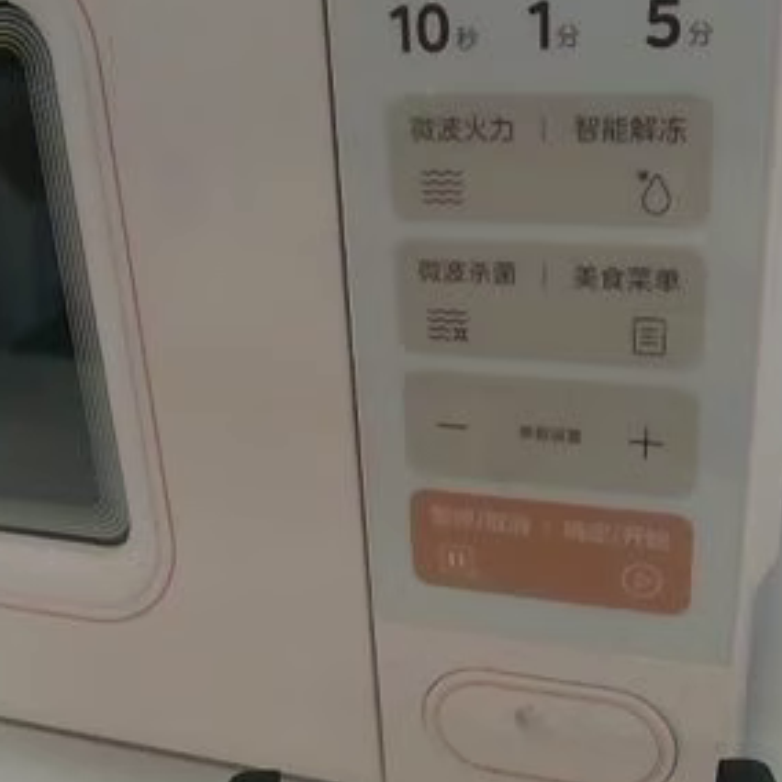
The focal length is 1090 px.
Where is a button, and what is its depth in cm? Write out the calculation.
Location: (552, 736)
Opposite edges: (425, 711), (674, 752)
Size in the image = sqrt((674 - 425)**2 + (752 - 711)**2) = 252 px
Physical size ~ 5.8 cm
Distance = focal length * physical size / size in the image = 1090 * 5.8 / 252 = 25.1 cm
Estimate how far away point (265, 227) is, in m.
0.219
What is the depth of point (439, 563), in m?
0.237
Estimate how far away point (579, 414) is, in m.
0.213
